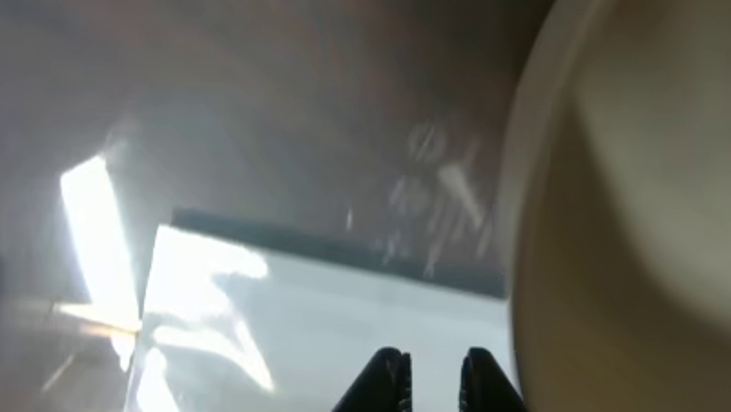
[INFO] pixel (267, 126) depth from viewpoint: 149 mm.
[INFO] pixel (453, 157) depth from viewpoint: 151 mm.
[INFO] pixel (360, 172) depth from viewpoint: 152 mm.
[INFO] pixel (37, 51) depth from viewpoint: 143 mm.
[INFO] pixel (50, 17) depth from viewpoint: 141 mm.
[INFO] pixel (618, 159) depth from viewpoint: 157 mm.
